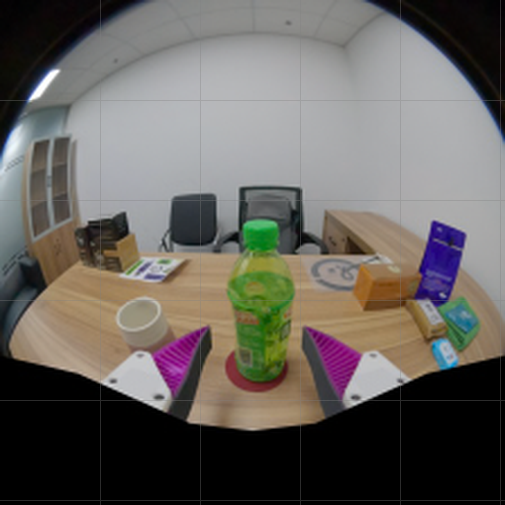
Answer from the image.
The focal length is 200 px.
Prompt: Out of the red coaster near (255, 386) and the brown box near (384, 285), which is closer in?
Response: the red coaster

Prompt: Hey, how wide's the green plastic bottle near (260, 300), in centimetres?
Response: 5.1 cm

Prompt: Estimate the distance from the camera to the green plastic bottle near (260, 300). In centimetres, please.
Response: 15.1 cm

